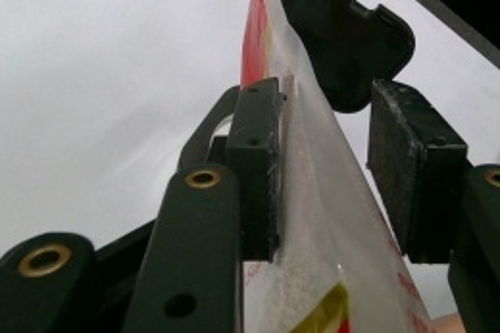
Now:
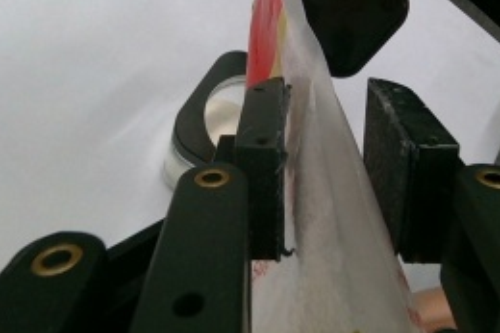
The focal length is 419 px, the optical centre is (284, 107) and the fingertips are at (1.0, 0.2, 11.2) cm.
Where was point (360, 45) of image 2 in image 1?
[366, 81]
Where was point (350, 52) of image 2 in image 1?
[356, 87]
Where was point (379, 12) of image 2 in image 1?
[385, 49]
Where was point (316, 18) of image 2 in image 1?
[318, 50]
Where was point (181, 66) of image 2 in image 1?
[188, 98]
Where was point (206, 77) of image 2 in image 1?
[212, 112]
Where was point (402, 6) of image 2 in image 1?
[408, 44]
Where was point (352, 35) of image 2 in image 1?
[358, 70]
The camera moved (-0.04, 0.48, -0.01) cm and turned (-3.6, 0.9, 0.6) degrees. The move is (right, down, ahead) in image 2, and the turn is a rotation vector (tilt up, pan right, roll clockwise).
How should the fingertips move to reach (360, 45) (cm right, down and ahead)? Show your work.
In image 1: (366, 81)
Lens distortion: small
Corrected for the turn = (366, 81) rotated by (3.6, -0.9, -0.6) degrees = (359, 54)
Disparity in y = 54 − 45 = 9 px, too small to triangulate
Depth ≈ 22.9 cm
Right of the camera = (x − centre x) × depth / focal length = (360 − 284) × 22.9 / 419 = 4.2 cm
Down from the camera = (y − centre y) × depth / focal length = (45 − 107) × 22.9 / 419 = -3.4 cm
From the fingertips = (right, down, depth) − fingertips = (4.2, -3.4, 22.9) − (1.0, 0.2, 11.2) = (3.2, -3.6, 11.7) cm
Between the fingers? no
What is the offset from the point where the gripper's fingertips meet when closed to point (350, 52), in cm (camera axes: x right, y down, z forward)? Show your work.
In image 1: (356, 87)
Lens distortion: small
Corrected for the turn = (356, 87) rotated by (3.6, -0.9, -0.6) degrees = (349, 60)
Disparity in y = 60 − 52 = 8 px, too small to triangulate
Depth ≈ 23.4 cm
Right of the camera = (x − centre x) × depth / focal length = (350 − 284) × 23.4 / 419 = 3.7 cm
Down from the camera = (y − centre y) × depth / focal length = (52 − 107) × 23.4 / 419 = -3.1 cm
From the fingertips = (right, down, depth) − fingertips = (3.7, -3.1, 23.4) − (1.0, 0.2, 11.2) = (2.7, -3.3, 12.2) cm
Between the fingers? no
